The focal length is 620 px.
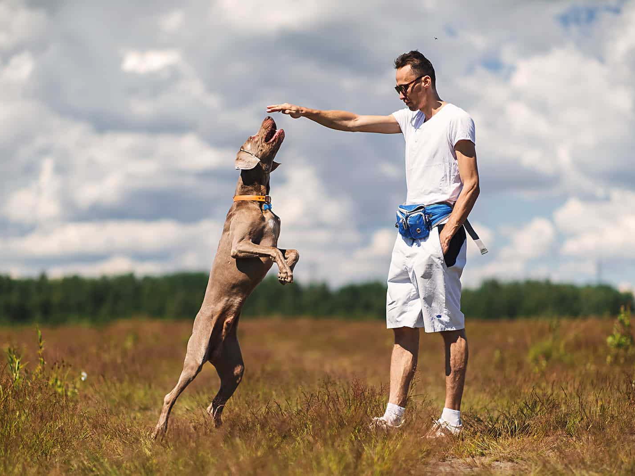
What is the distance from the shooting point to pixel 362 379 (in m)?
6.47

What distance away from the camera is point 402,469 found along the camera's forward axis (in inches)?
151

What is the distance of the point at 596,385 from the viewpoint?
7.12 metres

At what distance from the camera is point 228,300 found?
5.16 m

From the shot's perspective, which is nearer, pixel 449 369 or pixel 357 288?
pixel 449 369

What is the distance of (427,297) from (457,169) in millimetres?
1057

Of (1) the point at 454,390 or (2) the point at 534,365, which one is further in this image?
(2) the point at 534,365

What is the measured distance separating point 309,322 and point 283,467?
91.2ft

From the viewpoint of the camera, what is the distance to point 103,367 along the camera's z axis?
9419 mm

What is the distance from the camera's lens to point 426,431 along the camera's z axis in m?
4.67

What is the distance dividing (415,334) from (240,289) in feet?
4.96

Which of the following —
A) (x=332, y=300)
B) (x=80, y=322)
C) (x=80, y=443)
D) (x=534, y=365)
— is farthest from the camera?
(x=332, y=300)

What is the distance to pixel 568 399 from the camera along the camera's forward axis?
20.0 ft

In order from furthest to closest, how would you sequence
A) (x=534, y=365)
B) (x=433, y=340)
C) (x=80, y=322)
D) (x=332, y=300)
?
1. (x=332, y=300)
2. (x=80, y=322)
3. (x=433, y=340)
4. (x=534, y=365)

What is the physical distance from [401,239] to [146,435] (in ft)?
8.71

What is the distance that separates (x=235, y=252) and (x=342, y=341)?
1715 centimetres

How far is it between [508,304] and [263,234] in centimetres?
3775

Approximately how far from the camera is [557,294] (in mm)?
39855

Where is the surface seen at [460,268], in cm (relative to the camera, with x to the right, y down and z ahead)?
(116, 25, 504)

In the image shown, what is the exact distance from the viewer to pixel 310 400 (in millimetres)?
5137

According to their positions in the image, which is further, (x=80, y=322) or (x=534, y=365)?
(x=80, y=322)

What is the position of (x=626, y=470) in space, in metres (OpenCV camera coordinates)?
(1.97, 1.48, 3.97)

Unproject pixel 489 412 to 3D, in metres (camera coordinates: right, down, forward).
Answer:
(1.78, 1.79, 6.42)
